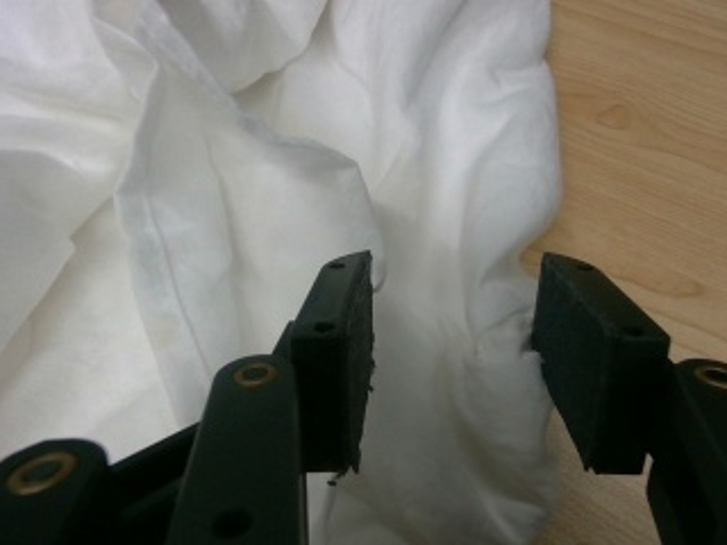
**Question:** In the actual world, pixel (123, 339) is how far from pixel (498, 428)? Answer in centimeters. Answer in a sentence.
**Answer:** Between pixel (123, 339) and pixel (498, 428), the distance is 9.1 cm.

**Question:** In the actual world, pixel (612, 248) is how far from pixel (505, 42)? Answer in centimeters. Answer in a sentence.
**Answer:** In the real scene, pixel (612, 248) and pixel (505, 42) are separated by 8.1 cm, point to point.

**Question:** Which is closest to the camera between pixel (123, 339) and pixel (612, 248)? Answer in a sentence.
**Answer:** Between pixel (123, 339) and pixel (612, 248), the one that comes first in depth is pixel (123, 339).

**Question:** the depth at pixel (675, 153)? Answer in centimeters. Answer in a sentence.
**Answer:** In camera coordinates, pixel (675, 153) has a depth of 17.1 cm.

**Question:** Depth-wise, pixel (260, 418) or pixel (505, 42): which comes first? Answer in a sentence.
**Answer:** Comparing pixel (260, 418) and pixel (505, 42), the smaller distance from the camera belongs to pixel (260, 418).

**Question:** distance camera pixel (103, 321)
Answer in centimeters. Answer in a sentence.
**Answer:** Seen from the camera, pixel (103, 321) lies at a depth of 13.0 cm.

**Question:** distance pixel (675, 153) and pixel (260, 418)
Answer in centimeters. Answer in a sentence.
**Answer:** The actual distance between pixel (675, 153) and pixel (260, 418) is close to 17.9 cm.

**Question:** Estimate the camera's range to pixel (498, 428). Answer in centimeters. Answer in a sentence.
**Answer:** From where the picture was taken, pixel (498, 428) is about 9.5 cm away.

